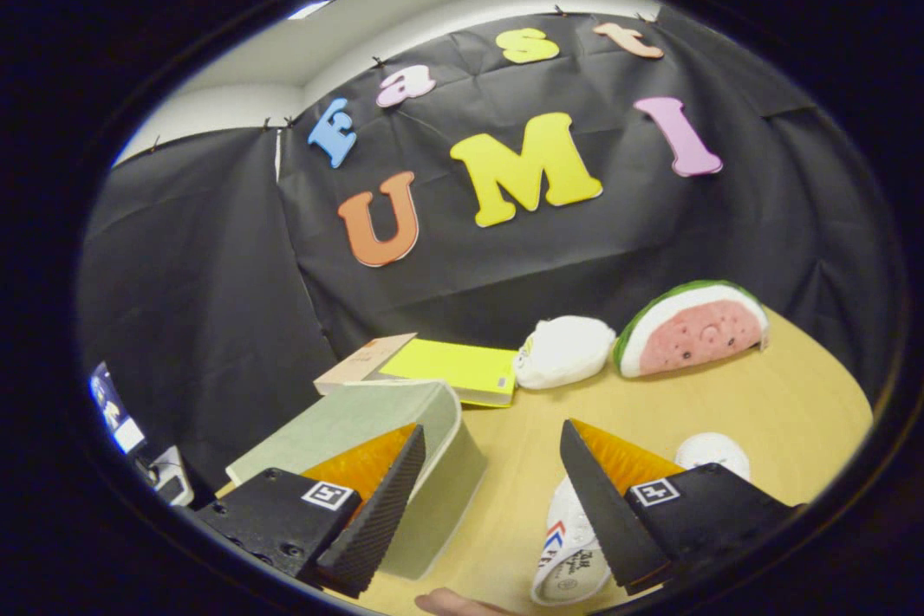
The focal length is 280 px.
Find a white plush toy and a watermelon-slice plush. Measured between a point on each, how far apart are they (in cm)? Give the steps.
White plush toy: at (563, 353), depth ≈ 44.4 cm
Watermelon-slice plush: at (694, 330), depth ≈ 35.4 cm
Gap across the image ≈ 20.5 cm
Depth gap = 44.4 - 35.4 = 9.0 cm
Straight-line distance = √(gap across the image² + depth gap²) = √(20.5² + 9.0²) = 22.4 cm
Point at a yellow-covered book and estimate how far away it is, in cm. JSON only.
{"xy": [451, 367], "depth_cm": 51.1}
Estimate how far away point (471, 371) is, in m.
0.501
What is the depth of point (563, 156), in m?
0.626
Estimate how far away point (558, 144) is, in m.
0.617
